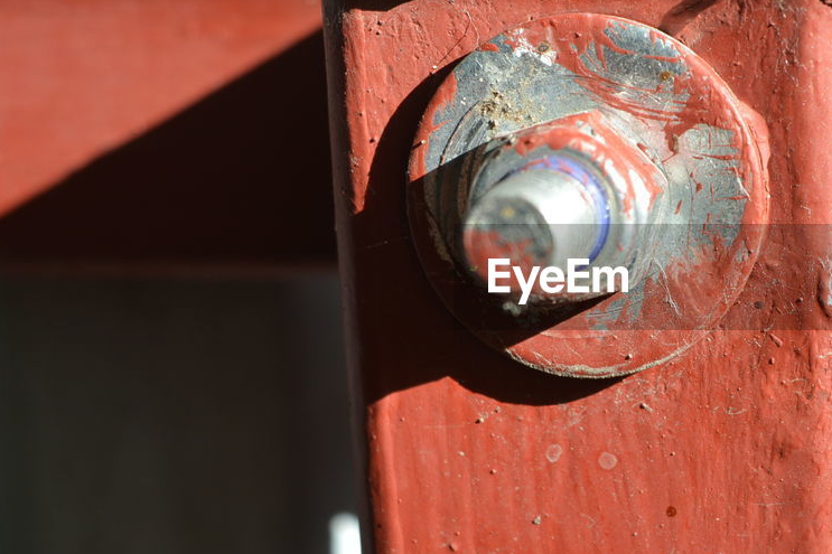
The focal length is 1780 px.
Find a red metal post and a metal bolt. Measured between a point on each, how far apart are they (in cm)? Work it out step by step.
Red metal post: pixel (669, 463), depth ≈ 16.2 cm
Metal bolt: pixel (561, 200), depth ≈ 14.1 cm
Offset in the image plane ≈ 2.5 cm
Depth offset = 16.2 − 14.1 = 2.1 cm
Distance = √(offset in the image plane² + depth offset²) = √(2.5² + 2.1²) = 3.3 cm
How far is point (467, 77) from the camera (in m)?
0.158
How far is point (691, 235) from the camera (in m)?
0.157
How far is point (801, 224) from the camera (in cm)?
15.6
